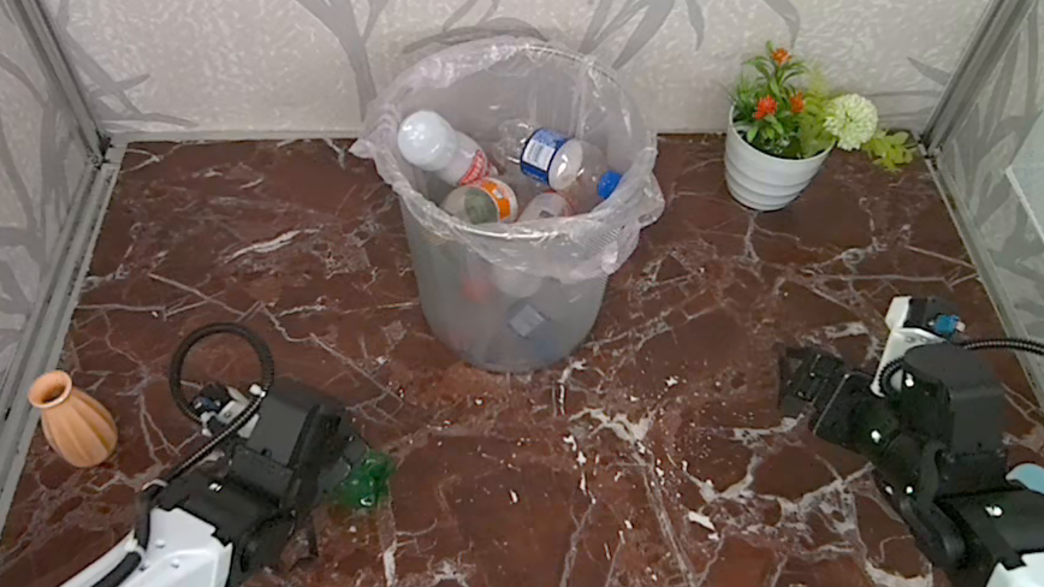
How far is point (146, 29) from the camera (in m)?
1.129
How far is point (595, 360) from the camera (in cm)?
101.2
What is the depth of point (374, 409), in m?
0.969
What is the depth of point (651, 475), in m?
0.923
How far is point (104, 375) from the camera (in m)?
0.999
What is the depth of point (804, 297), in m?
1.069
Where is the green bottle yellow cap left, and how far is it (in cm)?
(375, 480), 87.6 cm
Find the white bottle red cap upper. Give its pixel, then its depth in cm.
(428, 138), 87.2 cm
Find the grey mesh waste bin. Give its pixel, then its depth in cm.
(505, 313), 91.8 cm
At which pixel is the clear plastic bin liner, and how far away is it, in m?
(475, 88), 0.936 m
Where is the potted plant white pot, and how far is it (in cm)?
(758, 181), 109.4 cm
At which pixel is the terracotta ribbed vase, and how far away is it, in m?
(82, 430), 0.875 m
